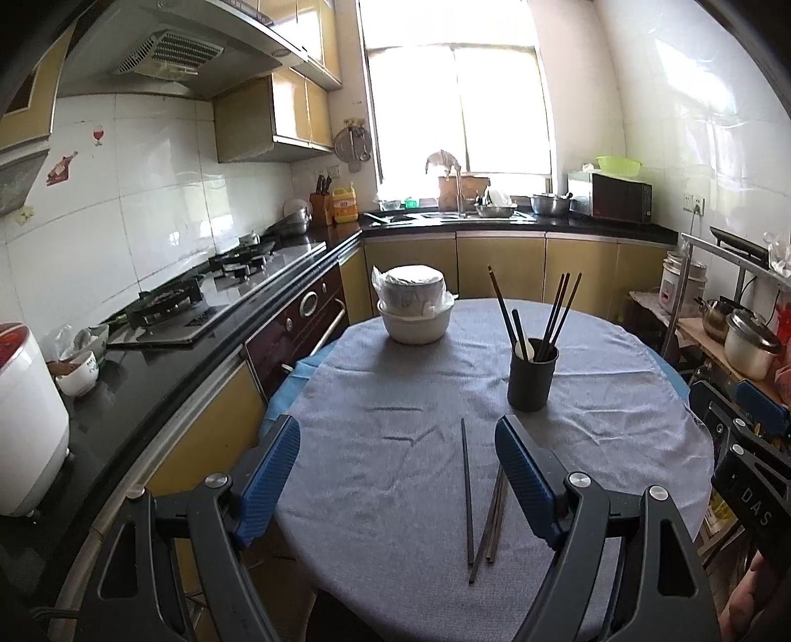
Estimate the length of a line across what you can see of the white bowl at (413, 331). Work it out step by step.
Real size ≈ 14.8 cm
Edges: (383, 322), (447, 326)
Apparent size = √((447 - 383)² + (326 - 322)²) = 64 px
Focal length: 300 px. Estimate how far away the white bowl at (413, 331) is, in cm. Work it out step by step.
Distance from the camera = focal length × real size / apparent size = 300 × 14.8 / 64 = 69.4 cm
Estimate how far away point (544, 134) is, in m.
1.439
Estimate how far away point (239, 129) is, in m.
0.943
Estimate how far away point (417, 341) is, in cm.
69.1
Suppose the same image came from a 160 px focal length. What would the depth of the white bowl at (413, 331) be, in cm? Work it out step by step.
Distance from the camera = focal length × real size / apparent size = 160 × 14.8 / 64 = 37.0 cm
